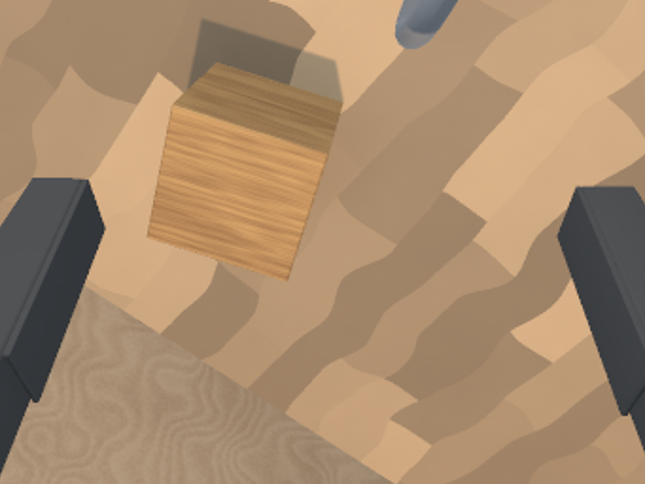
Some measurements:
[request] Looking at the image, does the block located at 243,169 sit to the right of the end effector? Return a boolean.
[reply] False
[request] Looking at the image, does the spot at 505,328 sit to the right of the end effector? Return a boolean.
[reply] True
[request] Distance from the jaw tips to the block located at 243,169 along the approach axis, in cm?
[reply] About 10cm.
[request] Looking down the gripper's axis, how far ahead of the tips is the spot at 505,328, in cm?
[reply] About 11cm.
